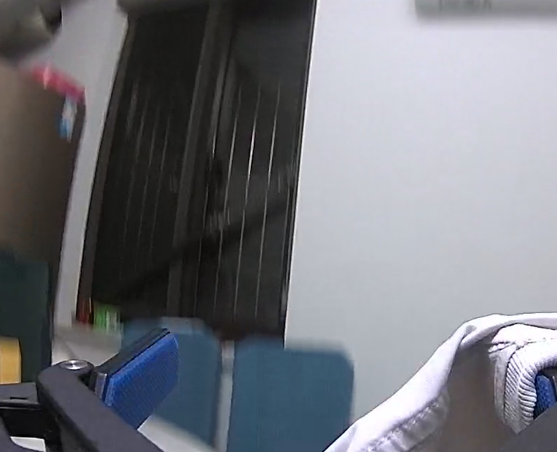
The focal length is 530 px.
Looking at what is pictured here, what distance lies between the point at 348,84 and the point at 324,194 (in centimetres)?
36.7

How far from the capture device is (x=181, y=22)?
209.0cm

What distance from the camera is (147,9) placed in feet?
7.12

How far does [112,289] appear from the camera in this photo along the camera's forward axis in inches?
77.12

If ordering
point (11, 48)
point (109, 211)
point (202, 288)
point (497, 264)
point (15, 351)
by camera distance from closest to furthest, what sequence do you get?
point (15, 351), point (497, 264), point (202, 288), point (109, 211), point (11, 48)

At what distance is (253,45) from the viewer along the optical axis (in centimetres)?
190.2

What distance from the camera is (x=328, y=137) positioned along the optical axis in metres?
1.62

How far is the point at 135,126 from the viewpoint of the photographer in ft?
6.77

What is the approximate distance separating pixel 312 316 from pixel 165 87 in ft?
3.68

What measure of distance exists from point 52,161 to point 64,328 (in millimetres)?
646

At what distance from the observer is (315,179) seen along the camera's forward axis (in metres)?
1.61

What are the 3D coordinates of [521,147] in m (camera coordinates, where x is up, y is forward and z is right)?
(0.225, 1.373, 0.690)

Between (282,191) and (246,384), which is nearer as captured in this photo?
(246,384)

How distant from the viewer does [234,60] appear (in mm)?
1927

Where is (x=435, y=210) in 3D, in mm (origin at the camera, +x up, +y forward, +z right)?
(42, 1443, 443)

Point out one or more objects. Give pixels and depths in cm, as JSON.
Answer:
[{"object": "brown cabinet", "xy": [10, 170], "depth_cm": 173.3}, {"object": "dark doorway", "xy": [206, 165], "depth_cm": 189.6}]

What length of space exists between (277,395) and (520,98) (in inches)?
44.46

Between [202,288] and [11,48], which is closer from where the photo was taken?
[202,288]
